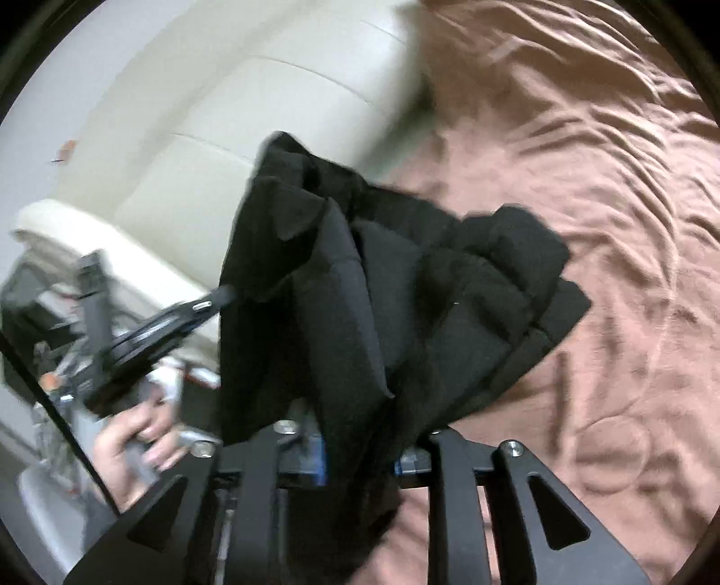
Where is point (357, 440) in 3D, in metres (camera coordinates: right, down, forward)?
(0.001, 0.044, 0.085)

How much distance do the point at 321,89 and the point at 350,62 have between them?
10.4 cm

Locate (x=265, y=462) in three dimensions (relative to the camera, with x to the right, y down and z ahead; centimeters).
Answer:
(-2.3, 4.0, 6.1)

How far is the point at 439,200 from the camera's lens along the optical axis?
293 millimetres

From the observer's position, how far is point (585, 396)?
0.369 ft

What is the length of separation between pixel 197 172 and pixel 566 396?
25.09 inches

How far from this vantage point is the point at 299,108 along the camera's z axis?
469mm

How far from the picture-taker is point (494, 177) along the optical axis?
0.247 m

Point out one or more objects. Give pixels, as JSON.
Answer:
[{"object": "black garment", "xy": [383, 292]}, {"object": "bedspread", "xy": [585, 180]}]

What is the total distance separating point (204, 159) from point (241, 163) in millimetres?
83

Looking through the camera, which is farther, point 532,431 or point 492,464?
point 532,431

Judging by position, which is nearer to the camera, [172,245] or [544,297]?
[544,297]

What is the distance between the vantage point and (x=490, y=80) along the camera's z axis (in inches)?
9.19

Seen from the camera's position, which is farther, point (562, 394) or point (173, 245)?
point (173, 245)

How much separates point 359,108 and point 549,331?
23.70 inches

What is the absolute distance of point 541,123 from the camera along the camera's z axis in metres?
0.205

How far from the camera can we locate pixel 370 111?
50.9cm

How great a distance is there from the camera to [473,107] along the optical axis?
26.5 cm
